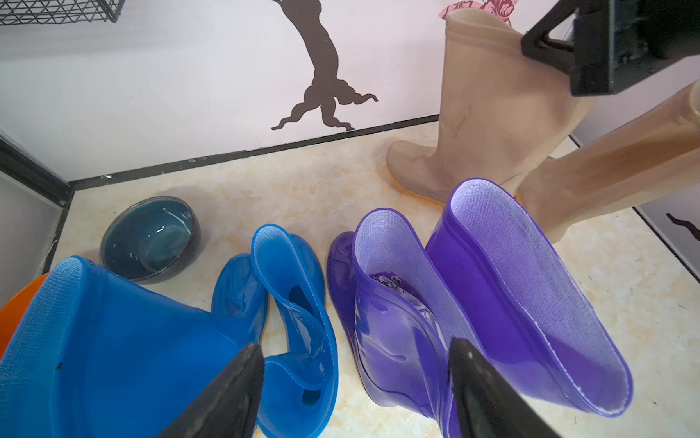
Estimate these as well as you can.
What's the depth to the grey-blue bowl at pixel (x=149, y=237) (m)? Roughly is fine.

About 0.47 m from the camera.

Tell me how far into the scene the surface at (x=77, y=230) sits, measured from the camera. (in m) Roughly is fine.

0.50 m from the camera.

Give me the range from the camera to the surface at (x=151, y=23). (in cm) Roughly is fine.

The surface at (x=151, y=23) sits about 39 cm away.

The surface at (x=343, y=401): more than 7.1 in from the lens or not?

Yes

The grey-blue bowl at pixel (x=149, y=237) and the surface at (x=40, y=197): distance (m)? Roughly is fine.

0.28 m or so.

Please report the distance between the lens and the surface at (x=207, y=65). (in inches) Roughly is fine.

Around 18 in.

